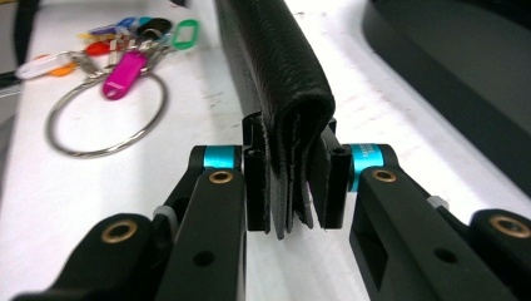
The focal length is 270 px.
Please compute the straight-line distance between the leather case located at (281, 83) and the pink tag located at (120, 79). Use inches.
~7.0 inches
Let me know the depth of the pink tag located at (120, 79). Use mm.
~214 millimetres
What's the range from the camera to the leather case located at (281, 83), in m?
~0.085 metres
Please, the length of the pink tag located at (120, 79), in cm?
~4.5 centimetres
